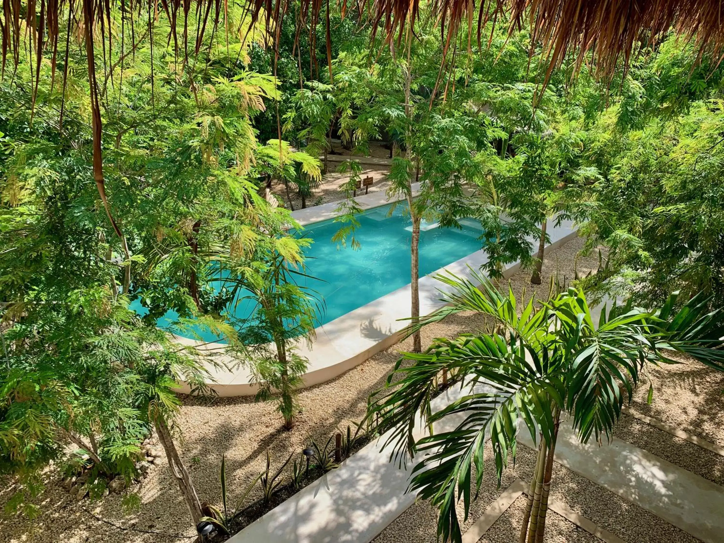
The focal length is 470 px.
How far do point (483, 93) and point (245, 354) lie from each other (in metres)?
3.49

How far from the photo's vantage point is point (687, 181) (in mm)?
3604

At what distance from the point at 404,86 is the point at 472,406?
4015 mm

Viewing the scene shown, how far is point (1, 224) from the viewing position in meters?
2.48

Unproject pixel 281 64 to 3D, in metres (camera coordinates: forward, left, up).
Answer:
(11.23, 1.92, 4.95)

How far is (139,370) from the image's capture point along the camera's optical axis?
112 inches

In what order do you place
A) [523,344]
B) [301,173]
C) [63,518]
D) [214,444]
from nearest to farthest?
[523,344], [63,518], [214,444], [301,173]

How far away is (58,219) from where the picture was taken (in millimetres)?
2551

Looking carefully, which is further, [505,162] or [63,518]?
[505,162]

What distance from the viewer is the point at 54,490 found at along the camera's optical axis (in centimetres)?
421

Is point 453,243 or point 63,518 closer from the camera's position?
point 63,518

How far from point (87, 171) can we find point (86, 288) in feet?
2.15

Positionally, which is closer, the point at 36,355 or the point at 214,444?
the point at 36,355

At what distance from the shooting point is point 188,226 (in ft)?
10.5

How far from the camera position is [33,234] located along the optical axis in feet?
8.16

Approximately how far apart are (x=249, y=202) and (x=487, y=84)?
9.81 feet

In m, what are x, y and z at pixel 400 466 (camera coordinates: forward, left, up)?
(4.07, -0.34, -1.69)

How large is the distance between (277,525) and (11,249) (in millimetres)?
2682

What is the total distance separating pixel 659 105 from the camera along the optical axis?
14.6 feet

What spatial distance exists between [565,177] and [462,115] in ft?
6.40

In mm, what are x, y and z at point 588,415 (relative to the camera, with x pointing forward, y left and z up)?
(2027, -977, -623)

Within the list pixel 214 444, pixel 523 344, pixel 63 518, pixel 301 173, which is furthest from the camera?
pixel 301 173

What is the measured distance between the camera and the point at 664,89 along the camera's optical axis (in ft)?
14.0
